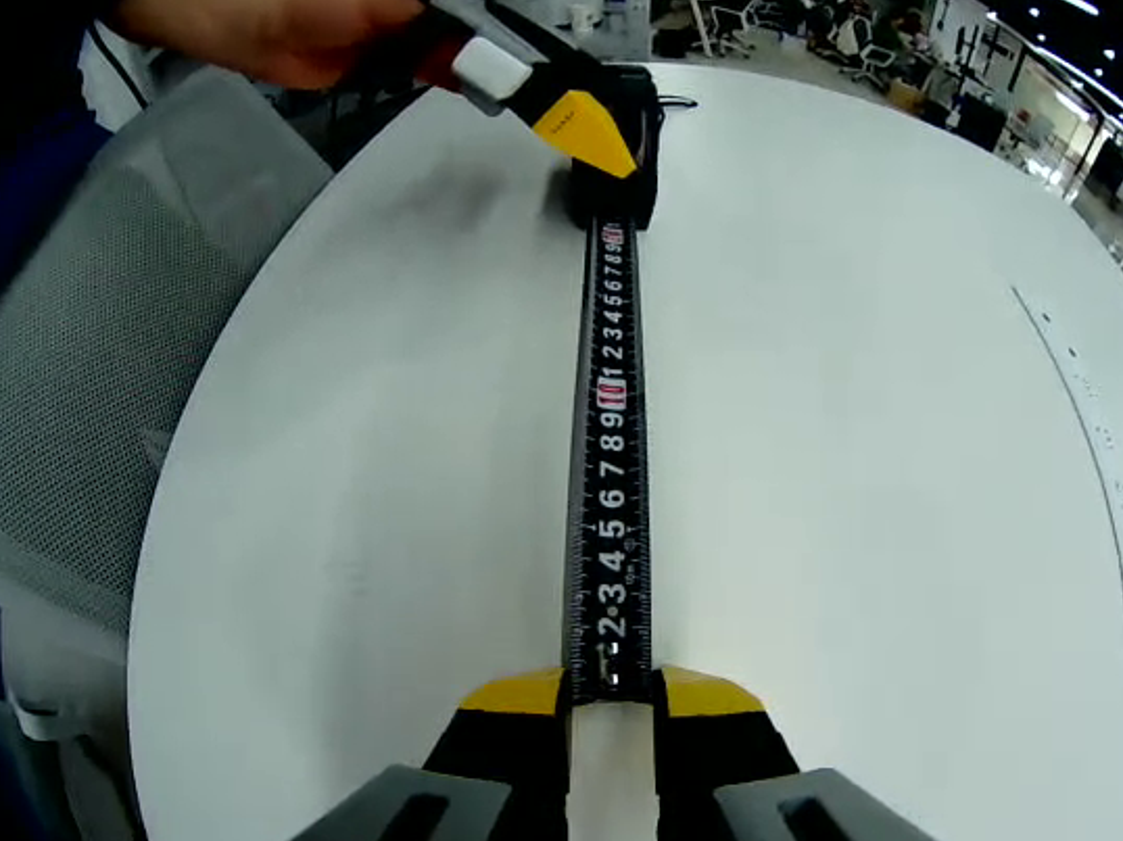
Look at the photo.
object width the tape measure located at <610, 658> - 23 mm
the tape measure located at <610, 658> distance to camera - 112 mm
